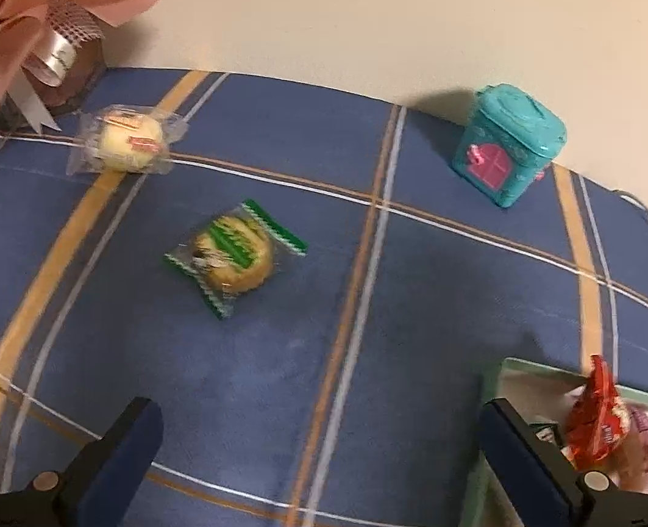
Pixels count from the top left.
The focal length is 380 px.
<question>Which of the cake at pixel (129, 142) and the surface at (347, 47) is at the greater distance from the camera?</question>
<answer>The surface at (347, 47)</answer>
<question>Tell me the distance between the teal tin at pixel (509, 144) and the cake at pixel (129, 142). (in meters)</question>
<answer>Approximately 0.303 meters</answer>
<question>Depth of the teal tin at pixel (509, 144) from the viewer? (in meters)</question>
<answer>Approximately 0.268 meters</answer>
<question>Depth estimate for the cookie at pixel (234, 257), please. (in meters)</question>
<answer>Approximately 0.234 meters</answer>
